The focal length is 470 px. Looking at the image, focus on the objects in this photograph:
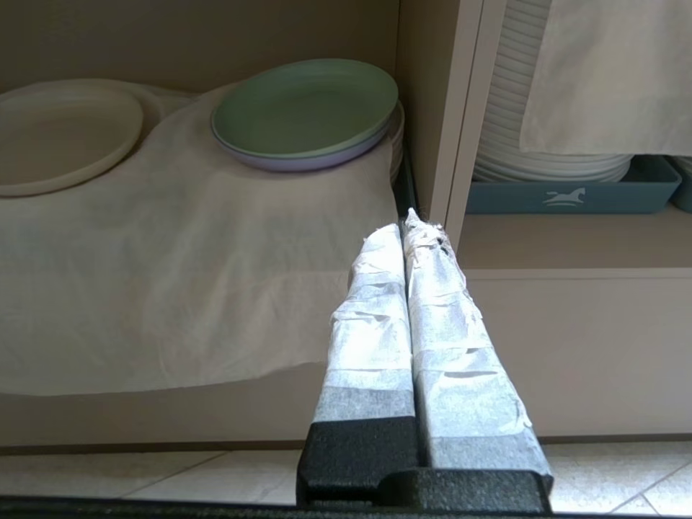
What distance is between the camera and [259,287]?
18.00 inches

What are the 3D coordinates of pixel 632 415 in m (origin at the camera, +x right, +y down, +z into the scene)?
(0.408, 0.222, 0.639)

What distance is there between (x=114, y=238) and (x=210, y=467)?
44.3 cm

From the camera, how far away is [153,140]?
1.665 feet

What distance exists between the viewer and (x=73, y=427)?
26.54 inches

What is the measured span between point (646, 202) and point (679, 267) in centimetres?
8.3

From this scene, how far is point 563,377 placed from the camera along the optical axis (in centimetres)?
57.7

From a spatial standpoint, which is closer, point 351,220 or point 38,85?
point 351,220

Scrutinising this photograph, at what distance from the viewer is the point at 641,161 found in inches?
19.79

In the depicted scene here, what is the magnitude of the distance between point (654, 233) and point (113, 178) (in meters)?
0.56

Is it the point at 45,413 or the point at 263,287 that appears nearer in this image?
the point at 263,287

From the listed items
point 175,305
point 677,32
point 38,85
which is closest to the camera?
point 677,32

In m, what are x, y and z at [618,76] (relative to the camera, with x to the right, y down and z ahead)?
(0.235, -0.157, 0.389)

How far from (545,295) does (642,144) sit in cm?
17.5

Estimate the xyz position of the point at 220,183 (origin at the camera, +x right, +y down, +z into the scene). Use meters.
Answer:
(-0.118, -0.071, 0.445)

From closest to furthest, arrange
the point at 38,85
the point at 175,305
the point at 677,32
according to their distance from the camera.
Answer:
the point at 677,32 < the point at 175,305 < the point at 38,85

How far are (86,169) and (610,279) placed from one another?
1.756ft

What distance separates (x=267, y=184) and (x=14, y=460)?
0.66 metres

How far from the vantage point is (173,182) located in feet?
1.54

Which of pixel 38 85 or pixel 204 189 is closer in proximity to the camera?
pixel 204 189

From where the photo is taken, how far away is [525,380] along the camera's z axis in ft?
1.93

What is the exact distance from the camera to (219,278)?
0.45m

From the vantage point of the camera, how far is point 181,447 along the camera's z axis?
0.73m
